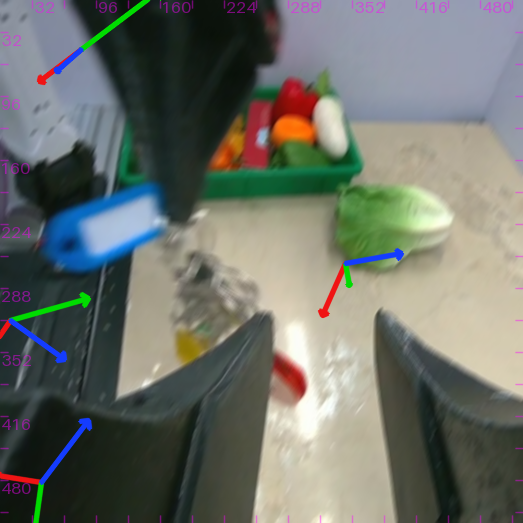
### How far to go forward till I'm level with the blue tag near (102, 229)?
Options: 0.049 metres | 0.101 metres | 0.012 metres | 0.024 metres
0.024 metres

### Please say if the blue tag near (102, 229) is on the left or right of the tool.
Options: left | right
left

